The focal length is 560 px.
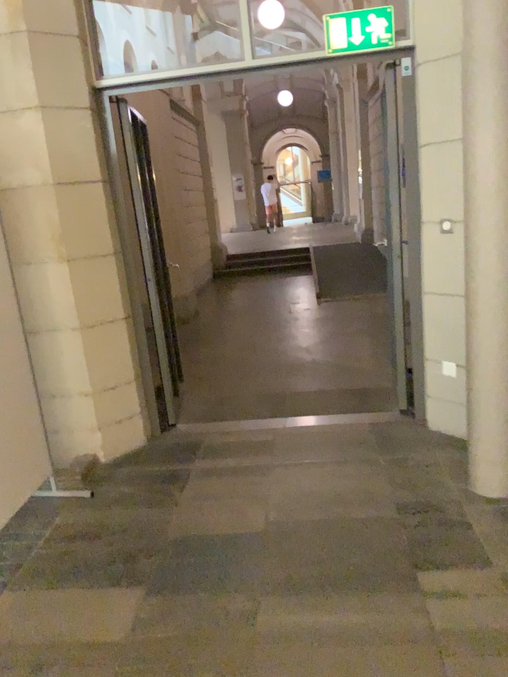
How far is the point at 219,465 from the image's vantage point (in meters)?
3.22

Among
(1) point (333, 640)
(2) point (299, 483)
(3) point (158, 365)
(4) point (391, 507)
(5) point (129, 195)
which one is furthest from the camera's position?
(3) point (158, 365)

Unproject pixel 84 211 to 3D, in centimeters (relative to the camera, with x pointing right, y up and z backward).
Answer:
(-97, 71, -320)

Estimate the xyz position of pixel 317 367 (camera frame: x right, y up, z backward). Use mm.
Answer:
(528, -263, -4742)

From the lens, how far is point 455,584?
208 cm

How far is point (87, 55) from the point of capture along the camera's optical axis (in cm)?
315

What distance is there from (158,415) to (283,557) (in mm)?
1683

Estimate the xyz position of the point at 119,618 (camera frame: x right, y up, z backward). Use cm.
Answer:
(-50, -104, -207)

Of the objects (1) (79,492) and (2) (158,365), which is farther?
(2) (158,365)

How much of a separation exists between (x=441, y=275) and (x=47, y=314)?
7.28 feet

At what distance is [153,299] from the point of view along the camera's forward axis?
12.1 feet

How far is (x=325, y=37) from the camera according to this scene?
3102 millimetres

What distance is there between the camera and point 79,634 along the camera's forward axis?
2.01 metres

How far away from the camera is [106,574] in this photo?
7.63 ft

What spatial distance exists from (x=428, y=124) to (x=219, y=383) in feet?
8.30

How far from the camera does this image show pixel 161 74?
3205 mm

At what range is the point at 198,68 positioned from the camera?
3.18 m

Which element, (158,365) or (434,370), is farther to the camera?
(158,365)

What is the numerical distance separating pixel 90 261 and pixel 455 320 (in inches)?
80.4

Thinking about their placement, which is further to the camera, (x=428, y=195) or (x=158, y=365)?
(x=158, y=365)

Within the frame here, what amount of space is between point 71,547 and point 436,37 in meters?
3.04

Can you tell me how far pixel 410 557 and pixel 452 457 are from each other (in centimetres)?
90

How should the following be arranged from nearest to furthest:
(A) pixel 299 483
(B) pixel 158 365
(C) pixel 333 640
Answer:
(C) pixel 333 640 → (A) pixel 299 483 → (B) pixel 158 365
